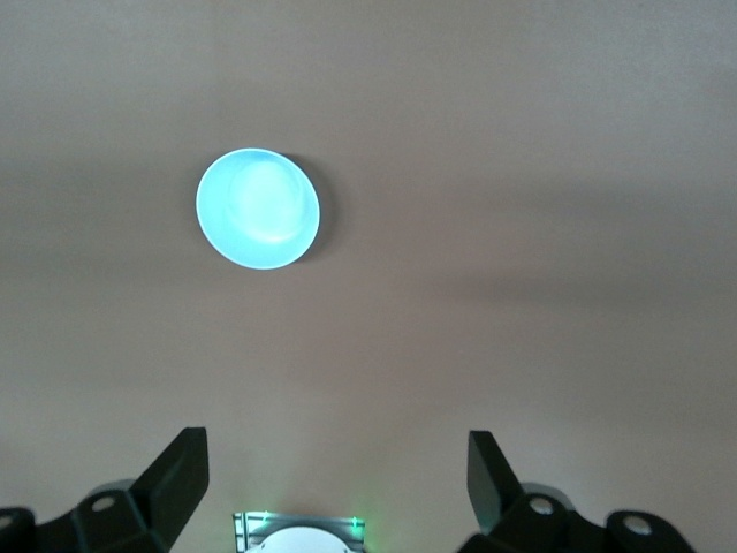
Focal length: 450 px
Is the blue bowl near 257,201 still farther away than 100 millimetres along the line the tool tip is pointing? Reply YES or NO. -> YES
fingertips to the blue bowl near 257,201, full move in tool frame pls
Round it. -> Measured from the fingertips in the tool frame, the blue bowl near 257,201 lies 4 inches left, 4 inches up and 13 inches forward.
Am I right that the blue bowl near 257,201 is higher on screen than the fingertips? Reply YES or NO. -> YES.
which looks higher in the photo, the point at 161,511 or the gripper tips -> The gripper tips are higher in the photo.
